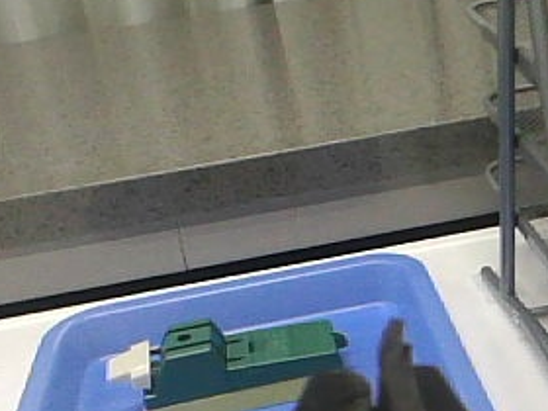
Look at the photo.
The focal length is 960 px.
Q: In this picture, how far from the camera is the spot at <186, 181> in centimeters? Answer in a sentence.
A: The range from the camera to the spot at <186, 181> is 72.4 cm.
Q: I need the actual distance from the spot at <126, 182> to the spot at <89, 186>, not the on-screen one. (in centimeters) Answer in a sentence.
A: The estimated distance from the spot at <89, 186> to the spot at <126, 182> is 2.7 cm.
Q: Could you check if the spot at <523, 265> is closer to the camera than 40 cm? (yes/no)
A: no
